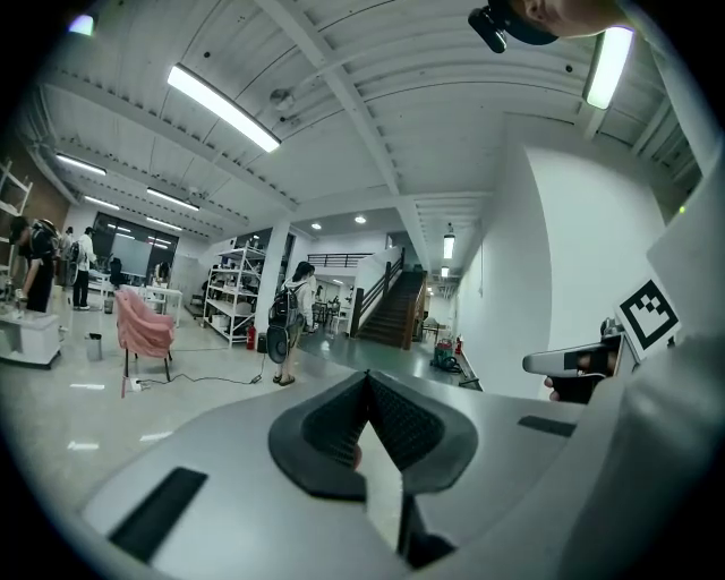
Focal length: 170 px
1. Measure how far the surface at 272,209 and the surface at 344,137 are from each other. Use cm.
About 253.4cm
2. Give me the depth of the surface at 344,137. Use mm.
About 1522mm
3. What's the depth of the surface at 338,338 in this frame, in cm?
About 393.8cm
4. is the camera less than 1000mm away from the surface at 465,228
No
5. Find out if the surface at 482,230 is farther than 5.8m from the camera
No
